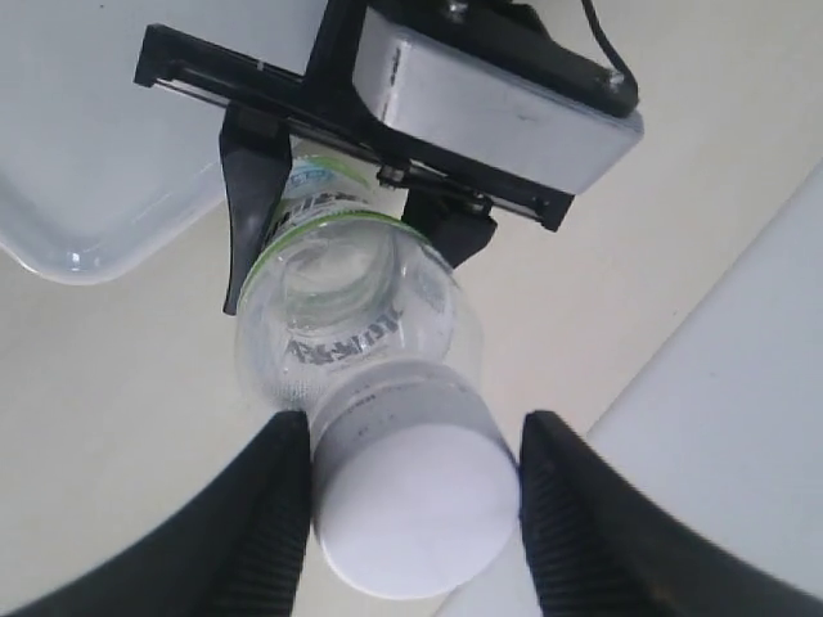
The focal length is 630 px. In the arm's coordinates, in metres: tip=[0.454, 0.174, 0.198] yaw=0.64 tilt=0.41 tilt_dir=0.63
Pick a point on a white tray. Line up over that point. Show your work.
White tray: at (109, 166)
Where the gripper would land: (343, 360)
Gap right in the picture ≈ -0.047 m
Gap up in the picture ≈ 0.017 m
Picture right, in the arm's axes = (cos(yaw), sin(yaw)) = (cos(0.64), sin(0.64)) = (0.802, 0.597)
Picture up, in the arm's axes = (-sin(yaw), cos(yaw)) = (-0.597, 0.802)
Move = gap right * picture right + gap up * picture up = -0.047 * (0.802, 0.597) + 0.017 * (-0.597, 0.802) = (-0.048, -0.014) m
New position = tip + move = (0.454, 0.174) + (-0.048, -0.014) = (0.406, 0.160) m
Length of the move = sqrt((-0.048)^2 + (-0.014)^2) = 0.050 m
Lined up before moving (within 0.02 m)? 0.050 >= 0.02, so no
